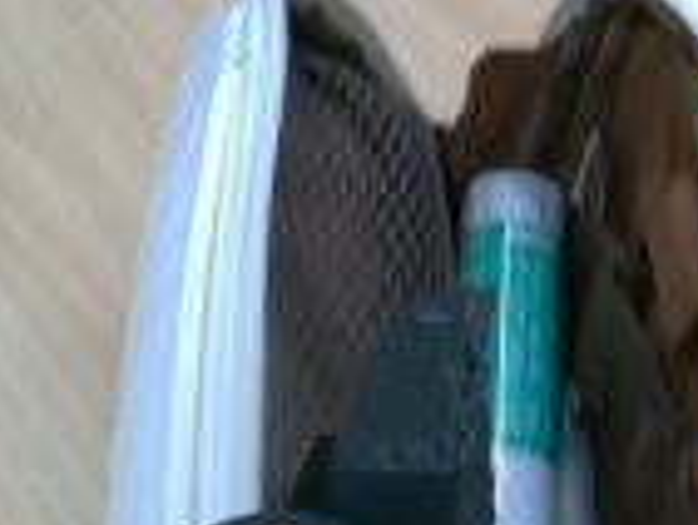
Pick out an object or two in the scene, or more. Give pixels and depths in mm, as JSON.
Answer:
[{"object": "open white pencil case", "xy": [185, 314], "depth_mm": 150}, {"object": "green-and-white tube", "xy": [517, 349], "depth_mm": 216}]

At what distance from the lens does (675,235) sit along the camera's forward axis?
0.165m

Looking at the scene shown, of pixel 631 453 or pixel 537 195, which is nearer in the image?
pixel 631 453

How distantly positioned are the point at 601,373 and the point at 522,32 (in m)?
0.157

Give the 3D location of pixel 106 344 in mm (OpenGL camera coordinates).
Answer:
(-57, -20, -275)

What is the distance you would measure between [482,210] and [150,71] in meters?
0.142

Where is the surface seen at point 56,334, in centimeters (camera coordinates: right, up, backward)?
(-6.9, -1.8, -27.8)

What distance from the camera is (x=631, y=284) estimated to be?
188 millimetres

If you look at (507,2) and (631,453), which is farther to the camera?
(507,2)

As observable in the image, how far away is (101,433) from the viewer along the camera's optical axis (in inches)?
10.21

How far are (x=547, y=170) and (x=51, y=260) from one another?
0.134 meters

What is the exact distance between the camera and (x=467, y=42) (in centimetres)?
33.4

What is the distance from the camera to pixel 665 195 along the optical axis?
171 mm

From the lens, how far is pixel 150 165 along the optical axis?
0.311 meters

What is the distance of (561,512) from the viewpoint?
0.694 ft

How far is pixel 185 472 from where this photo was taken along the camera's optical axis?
0.116m
